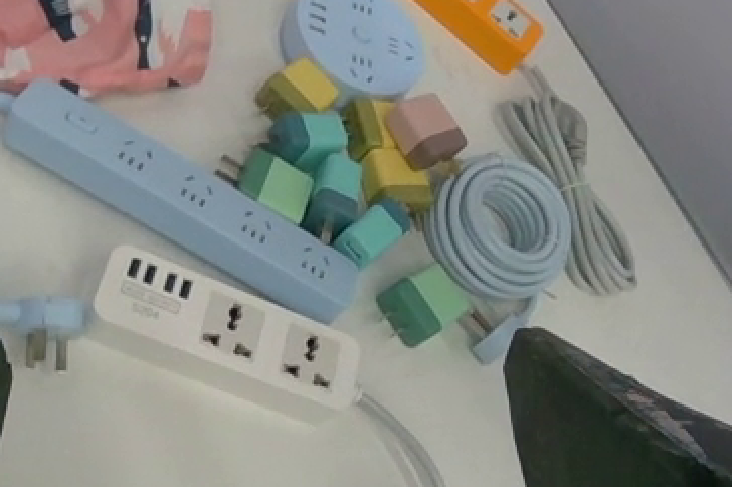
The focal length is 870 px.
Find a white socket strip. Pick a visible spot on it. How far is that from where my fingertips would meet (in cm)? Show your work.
Where the fingertips would meet: pixel (255, 343), depth ≈ 14.9 cm
White socket strip: pixel (198, 327), depth ≈ 48.0 cm
Ahead = object depth − fingertip depth = 48.0 − 14.9 = 33.1 cm
Right of the fingertips ≈ -3.6 cm
Down from the fingertips ≈ 3.2 cm
Total distance = √(ahead² + right² + down²) = √(33.1² + (-3.6)² + 3.2²) = 33.4 cm
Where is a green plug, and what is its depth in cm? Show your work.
Pixel: (421, 302)
Edge pixels: (393, 324), (454, 282)
Apparent size = √((454 − 393)² + (324 − 282)²) = 74 px
Actual size ≈ 5.0 cm
Depth = focal length × actual size ÷ apparent size = 870 × 5.0 ÷ 74 = 58.8 cm
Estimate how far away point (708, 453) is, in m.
0.089
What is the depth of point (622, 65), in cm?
85.7
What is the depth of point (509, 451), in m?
0.564
